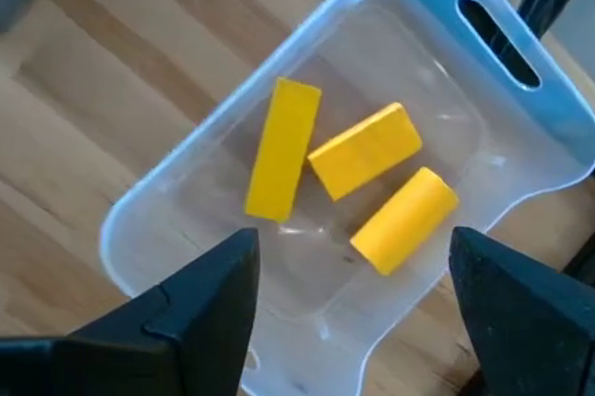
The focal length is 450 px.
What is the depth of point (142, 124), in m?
0.252
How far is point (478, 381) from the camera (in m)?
0.297
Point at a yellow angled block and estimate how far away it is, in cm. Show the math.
Pixel: (295, 104)
Opposite edges: (264, 217), (299, 84)
Span in the image = √((299 - 264)² + (217 - 84)²) = 138 px
Actual span ≈ 7.5 cm
Distance = focal length · actual span / span in the image = 450 · 7.5 / 138 = 24.5 cm
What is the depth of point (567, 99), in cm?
20.8
